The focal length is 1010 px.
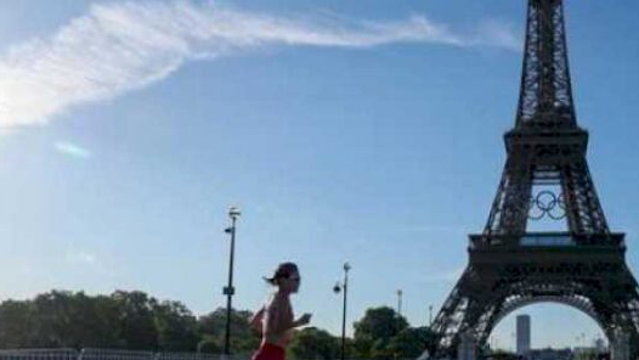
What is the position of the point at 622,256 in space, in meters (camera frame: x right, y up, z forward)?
(21.24, -5.32, 70.21)

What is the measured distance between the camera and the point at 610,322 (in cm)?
7695

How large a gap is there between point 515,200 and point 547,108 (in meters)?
7.29

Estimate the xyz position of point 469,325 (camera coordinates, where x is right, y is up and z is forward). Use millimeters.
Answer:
(10726, -10370, 71794)

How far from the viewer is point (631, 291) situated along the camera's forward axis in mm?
70172

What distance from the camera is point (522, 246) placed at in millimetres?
71442

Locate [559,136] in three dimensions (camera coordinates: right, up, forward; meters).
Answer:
(17.46, 3.13, 73.07)

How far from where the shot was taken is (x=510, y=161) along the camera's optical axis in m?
74.2

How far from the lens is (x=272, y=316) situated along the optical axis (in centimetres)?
767

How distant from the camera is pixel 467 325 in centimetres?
7149

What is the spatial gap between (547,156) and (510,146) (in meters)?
3.08

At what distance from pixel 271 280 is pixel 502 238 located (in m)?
65.3

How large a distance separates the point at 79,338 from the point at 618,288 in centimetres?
4065

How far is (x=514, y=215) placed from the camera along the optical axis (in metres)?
73.2

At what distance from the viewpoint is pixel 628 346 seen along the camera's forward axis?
75.0 m

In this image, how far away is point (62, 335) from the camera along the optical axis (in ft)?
261
